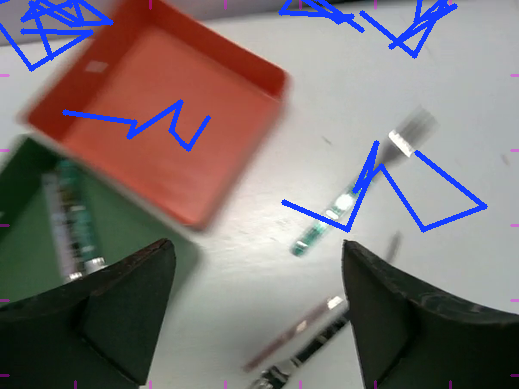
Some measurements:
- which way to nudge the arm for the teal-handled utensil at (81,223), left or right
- left
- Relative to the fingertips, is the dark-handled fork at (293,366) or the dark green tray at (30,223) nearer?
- the dark-handled fork
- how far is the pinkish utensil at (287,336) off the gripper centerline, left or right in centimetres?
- 2.5 cm right
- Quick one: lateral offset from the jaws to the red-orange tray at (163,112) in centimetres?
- 11.8 cm left
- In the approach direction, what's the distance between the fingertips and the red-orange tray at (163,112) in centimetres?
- 25.1 cm
